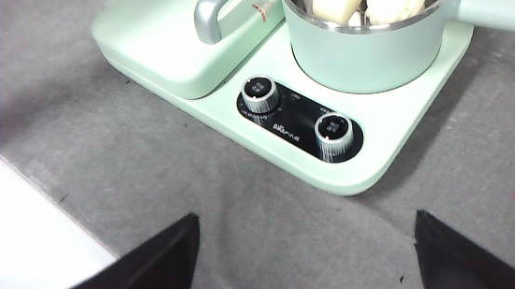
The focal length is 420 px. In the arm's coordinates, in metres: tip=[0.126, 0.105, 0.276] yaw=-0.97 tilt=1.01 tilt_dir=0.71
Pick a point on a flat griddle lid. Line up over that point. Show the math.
Flat griddle lid: at (168, 24)
Going straight down, the gripper lands: below the picture
Offset right in the picture ≈ -0.169 m
Offset up in the picture ≈ 0.291 m
Picture right, in the arm's axes = (cos(yaw), sin(yaw)) = (cos(-0.97), sin(-0.97)) = (0.565, -0.825)
Picture up, in the arm's axes = (-sin(yaw), cos(yaw)) = (0.825, 0.565)
Move = offset right × picture right + offset up × picture up = -0.169 × (0.565, -0.825) + 0.291 × (0.825, 0.565) = (0.145, 0.304) m
New position = tip + move = (0.126, 0.105) + (0.145, 0.304) = (0.271, 0.409) m
Distance to move = √(0.145² + 0.304²) = 0.337 m
Lined up to begin with (within 0.02 m)? 0.337 ≥ 0.02, so no
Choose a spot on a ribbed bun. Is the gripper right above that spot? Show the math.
Ribbed bun: at (396, 0)
Going straight down, the gripper lands: below the picture
Offset right in the picture ≈ 0.058 m
Offset up in the picture ≈ 0.257 m
Picture right, in the arm's axes = (cos(yaw), sin(yaw)) = (cos(-0.97), sin(-0.97)) = (0.565, -0.825)
Picture up, in the arm's axes = (-sin(yaw), cos(yaw)) = (0.825, 0.565)
Move = offset right × picture right + offset up × picture up = 0.058 × (0.565, -0.825) + 0.257 × (0.825, 0.565) = (0.245, 0.097) m
New position = tip + move = (0.126, 0.105) + (0.245, 0.097) = (0.371, 0.202) m
Distance to move = √(0.245² + 0.097²) = 0.264 m
Lined up (within 0.02 m)? 0.264 ≥ 0.02, so no
